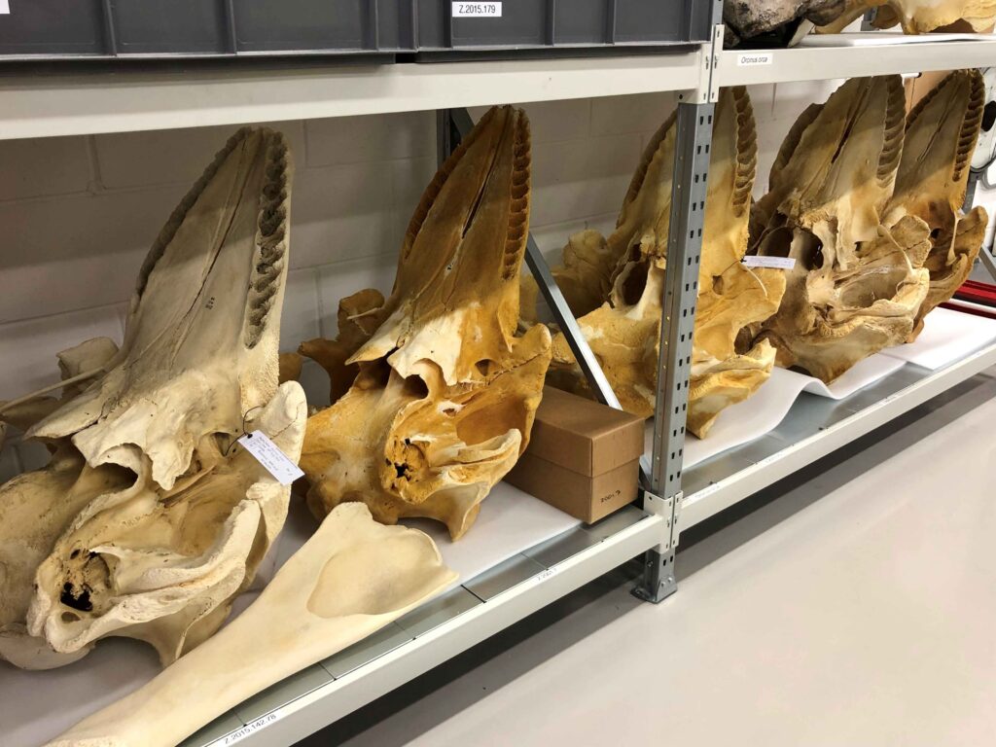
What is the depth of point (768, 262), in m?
1.655
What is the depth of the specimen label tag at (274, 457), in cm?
95.7
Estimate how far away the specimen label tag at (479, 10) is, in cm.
84.1
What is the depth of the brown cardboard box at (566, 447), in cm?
132.0
